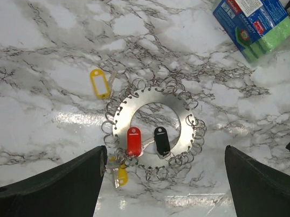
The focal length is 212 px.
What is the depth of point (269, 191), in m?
0.081
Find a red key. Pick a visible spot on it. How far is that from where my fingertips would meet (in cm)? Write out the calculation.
Where the fingertips would meet: at (164, 150), depth ≈ 14.9 cm
Red key: at (133, 141), depth ≈ 33.5 cm
Forward = object depth - fingertip depth = 33.5 - 14.9 = 18.6 cm
Right of the fingertips ≈ -5.8 cm
Down from the fingertips ≈ 0.9 cm
Distance = sqrt(forward^2 + right^2 + down^2) = sqrt(18.6^2 + (-5.8)^2 + 0.9^2) = 19.5 cm
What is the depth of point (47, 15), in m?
0.321
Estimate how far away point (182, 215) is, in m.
0.360
